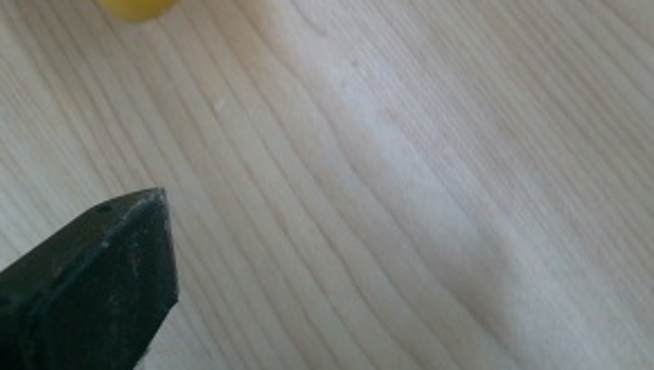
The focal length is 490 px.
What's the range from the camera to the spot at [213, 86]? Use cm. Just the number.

16.0

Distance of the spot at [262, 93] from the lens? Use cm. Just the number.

15.8

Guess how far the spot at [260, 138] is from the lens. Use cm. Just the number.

15.6

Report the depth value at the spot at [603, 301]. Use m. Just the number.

0.140

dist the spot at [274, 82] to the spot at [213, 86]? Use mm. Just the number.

19

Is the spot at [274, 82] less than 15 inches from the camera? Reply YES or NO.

YES

